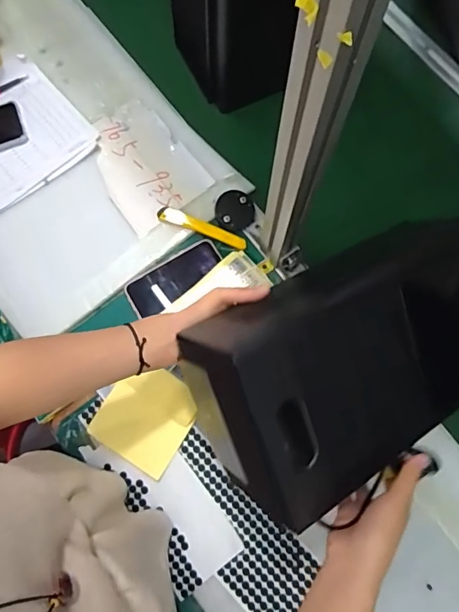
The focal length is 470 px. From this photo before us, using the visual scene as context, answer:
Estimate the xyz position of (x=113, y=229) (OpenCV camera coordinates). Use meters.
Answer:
(-0.176, -0.117, 0.718)

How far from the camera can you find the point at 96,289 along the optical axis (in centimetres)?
69.5

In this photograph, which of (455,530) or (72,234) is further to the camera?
(72,234)

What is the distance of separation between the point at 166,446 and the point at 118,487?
78mm

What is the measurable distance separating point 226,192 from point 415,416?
0.409m

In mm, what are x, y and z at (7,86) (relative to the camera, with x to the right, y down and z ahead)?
(-366, -364, 779)

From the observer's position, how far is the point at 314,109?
1.200 ft

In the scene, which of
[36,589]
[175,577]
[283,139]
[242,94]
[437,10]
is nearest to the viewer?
[36,589]

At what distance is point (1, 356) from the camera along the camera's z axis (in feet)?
1.390

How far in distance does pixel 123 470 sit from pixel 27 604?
0.354m

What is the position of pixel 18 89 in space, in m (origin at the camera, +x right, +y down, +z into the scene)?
(-0.348, -0.357, 0.777)

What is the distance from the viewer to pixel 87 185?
0.736 metres

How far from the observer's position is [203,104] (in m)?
0.782

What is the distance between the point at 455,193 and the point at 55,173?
68.5 centimetres

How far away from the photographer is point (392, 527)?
40.9 cm

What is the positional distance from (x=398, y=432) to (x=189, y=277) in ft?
1.161

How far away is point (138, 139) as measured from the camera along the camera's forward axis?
757 millimetres

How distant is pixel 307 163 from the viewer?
43.6 cm

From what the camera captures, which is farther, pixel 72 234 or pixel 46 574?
pixel 72 234

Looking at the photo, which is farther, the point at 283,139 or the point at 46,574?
the point at 283,139

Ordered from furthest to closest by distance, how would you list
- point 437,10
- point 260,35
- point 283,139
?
point 437,10 → point 260,35 → point 283,139

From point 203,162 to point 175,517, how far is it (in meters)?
0.515

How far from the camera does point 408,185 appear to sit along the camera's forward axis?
0.870 metres
